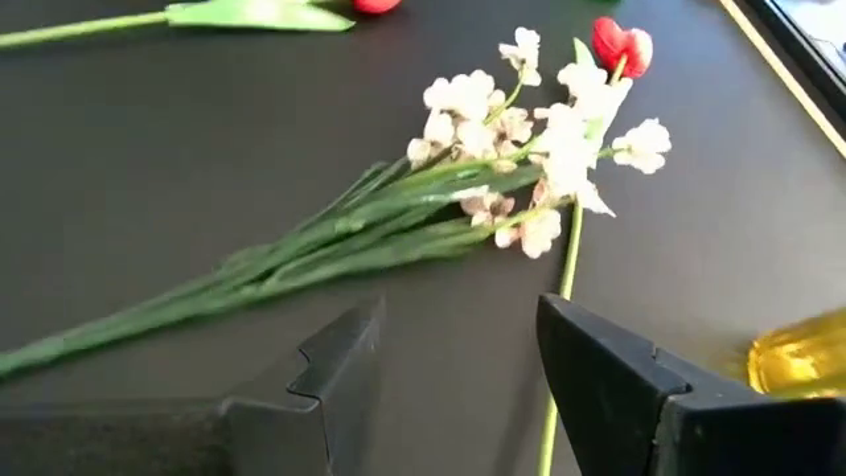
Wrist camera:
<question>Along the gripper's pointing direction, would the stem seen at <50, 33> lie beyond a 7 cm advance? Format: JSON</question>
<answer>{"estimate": true}</answer>
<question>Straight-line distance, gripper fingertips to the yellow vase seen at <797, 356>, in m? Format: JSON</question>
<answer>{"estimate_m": 0.18}</answer>
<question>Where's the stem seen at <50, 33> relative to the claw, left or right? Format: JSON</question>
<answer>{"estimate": "left"}</answer>
